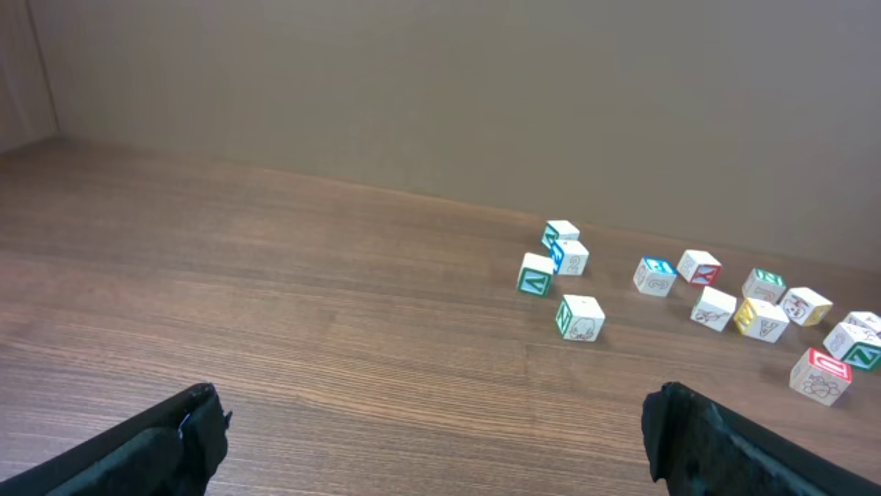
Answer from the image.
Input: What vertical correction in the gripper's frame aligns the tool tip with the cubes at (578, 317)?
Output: 14.8 centimeters down
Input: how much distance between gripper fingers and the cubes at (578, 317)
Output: 31.1 centimeters
